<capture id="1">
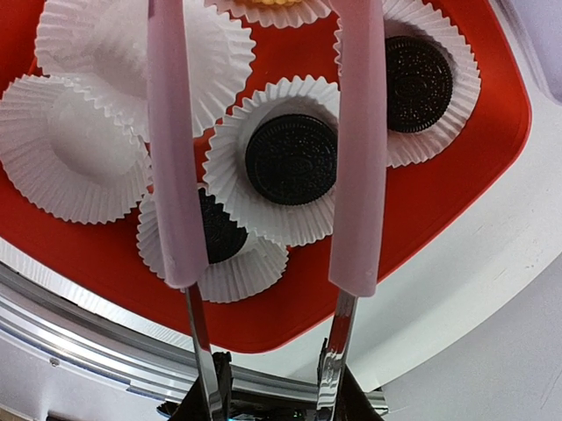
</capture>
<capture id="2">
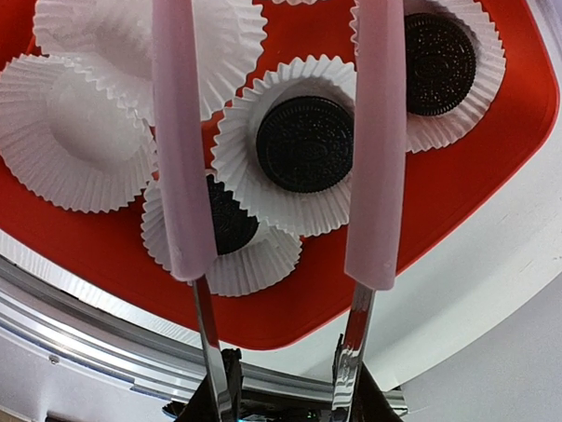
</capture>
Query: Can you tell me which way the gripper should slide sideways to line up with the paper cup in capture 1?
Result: left
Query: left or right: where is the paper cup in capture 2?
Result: left
